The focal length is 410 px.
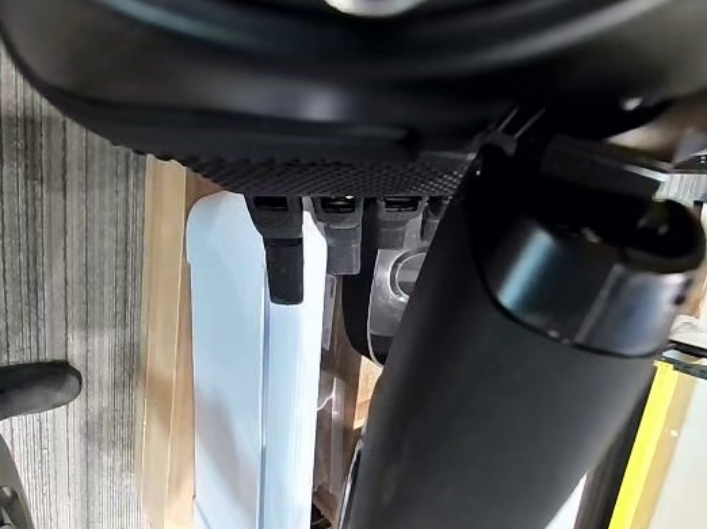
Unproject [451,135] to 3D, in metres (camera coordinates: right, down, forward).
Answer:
(0.015, -0.020, 0.062)

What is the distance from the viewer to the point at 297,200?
0.121 m

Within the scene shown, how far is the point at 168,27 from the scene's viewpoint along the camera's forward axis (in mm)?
51

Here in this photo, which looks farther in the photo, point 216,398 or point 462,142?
point 216,398

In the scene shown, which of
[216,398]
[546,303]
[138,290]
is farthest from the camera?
[138,290]

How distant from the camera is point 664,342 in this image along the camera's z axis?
0.058 meters

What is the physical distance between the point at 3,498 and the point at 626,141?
432 millimetres

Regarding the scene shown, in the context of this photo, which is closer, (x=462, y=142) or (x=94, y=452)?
(x=462, y=142)

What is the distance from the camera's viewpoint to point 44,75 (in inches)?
2.28

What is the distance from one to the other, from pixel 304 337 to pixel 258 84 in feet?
0.551

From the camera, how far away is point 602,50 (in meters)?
0.048

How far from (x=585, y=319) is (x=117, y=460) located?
0.739 m

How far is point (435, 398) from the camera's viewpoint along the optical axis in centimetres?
6.8

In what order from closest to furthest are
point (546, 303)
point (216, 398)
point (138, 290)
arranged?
point (546, 303), point (216, 398), point (138, 290)

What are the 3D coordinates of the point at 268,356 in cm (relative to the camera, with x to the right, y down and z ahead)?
(-4.7, 5.1, 22.8)

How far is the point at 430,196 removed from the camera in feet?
0.342

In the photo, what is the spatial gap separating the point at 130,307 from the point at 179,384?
13.1 centimetres

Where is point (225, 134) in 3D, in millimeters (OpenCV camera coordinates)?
(-19, -20, 64)

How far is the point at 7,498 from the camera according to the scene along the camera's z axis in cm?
31.0

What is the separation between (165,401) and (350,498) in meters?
0.572

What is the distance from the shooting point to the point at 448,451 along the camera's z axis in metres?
0.069

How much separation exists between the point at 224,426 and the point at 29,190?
424 mm

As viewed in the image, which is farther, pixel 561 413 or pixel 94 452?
pixel 94 452
